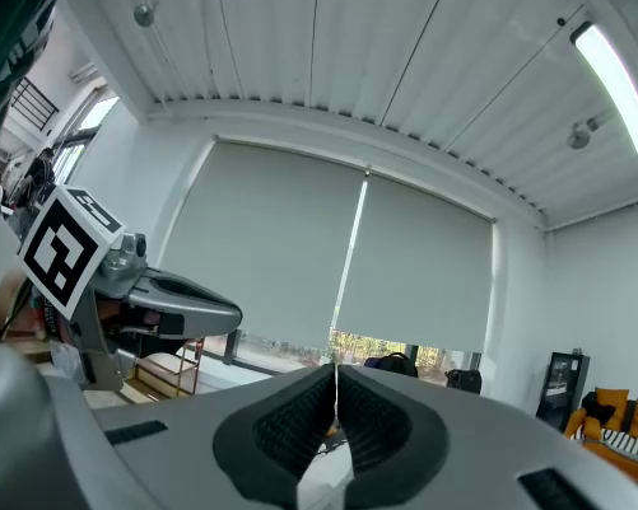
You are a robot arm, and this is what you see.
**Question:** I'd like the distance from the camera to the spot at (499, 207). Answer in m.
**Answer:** Relative to the camera, the spot at (499, 207) sits at a depth of 1.92 m.

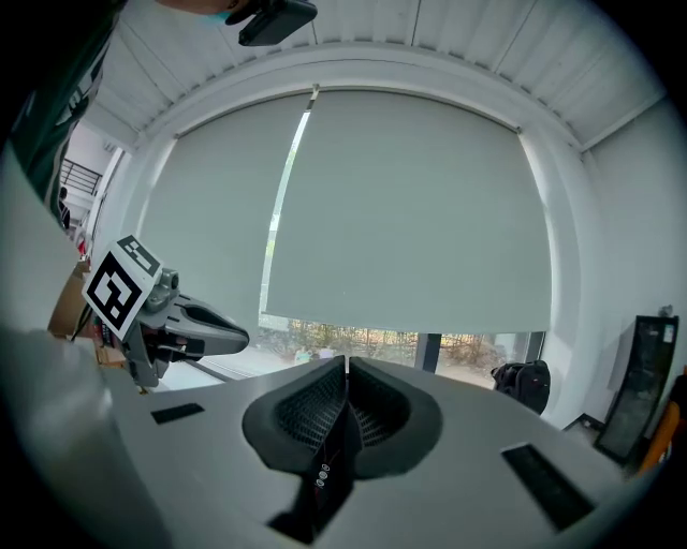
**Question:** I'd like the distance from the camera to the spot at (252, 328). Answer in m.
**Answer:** Relative to the camera, the spot at (252, 328) sits at a depth of 0.79 m.

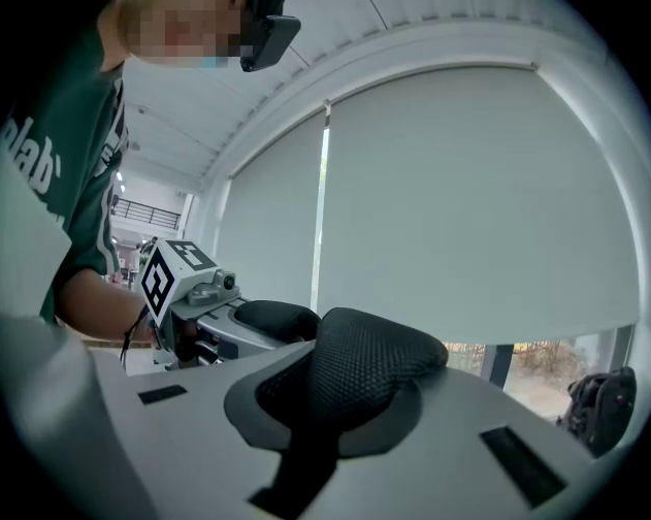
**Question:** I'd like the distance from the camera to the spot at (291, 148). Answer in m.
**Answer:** Relative to the camera, the spot at (291, 148) sits at a depth of 1.27 m.

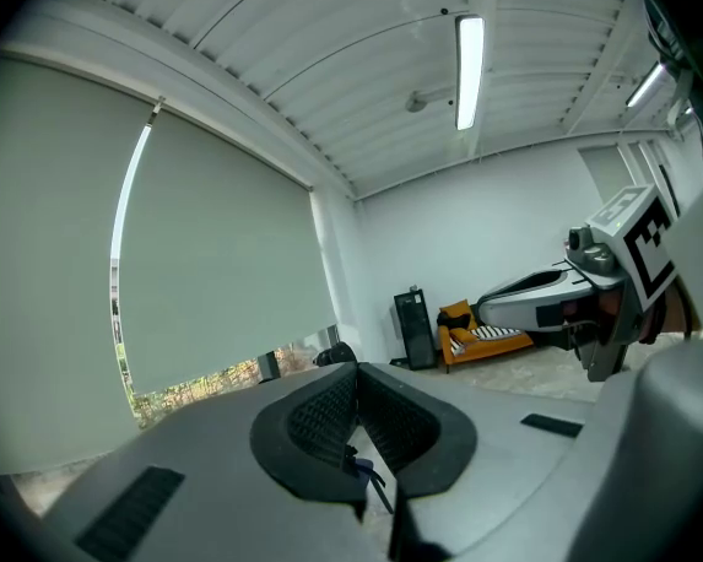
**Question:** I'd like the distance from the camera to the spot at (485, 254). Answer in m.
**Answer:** Relative to the camera, the spot at (485, 254) sits at a depth of 2.54 m.

